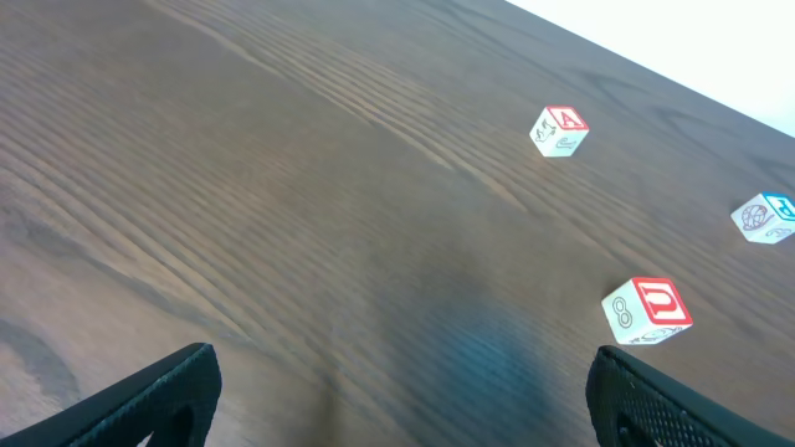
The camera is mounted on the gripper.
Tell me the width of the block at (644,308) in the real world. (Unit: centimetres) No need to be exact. 4 centimetres
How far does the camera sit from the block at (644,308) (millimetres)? 230 millimetres
